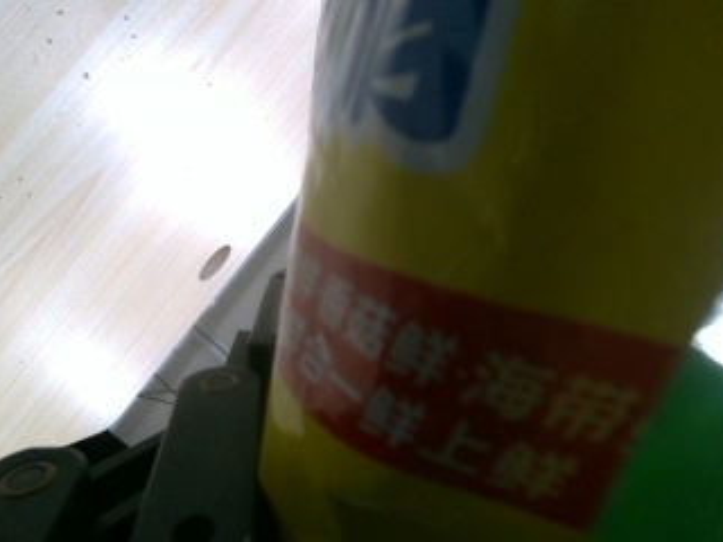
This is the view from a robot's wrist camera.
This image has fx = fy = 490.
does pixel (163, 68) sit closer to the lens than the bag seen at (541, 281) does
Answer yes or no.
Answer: no
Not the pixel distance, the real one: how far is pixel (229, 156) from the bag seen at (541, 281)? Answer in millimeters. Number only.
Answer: 384
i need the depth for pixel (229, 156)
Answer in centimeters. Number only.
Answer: 39.9
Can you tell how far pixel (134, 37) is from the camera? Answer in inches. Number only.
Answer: 9.1
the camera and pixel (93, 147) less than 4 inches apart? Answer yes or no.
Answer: no
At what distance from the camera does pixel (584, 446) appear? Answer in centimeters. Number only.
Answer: 5.3
